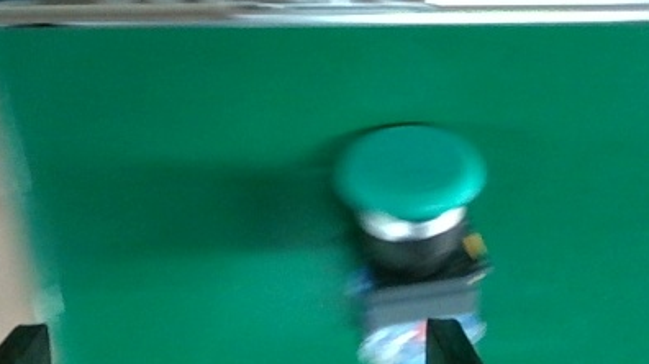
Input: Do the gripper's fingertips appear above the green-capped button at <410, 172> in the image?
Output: No.
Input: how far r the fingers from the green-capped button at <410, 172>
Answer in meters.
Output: About 0.067 m.
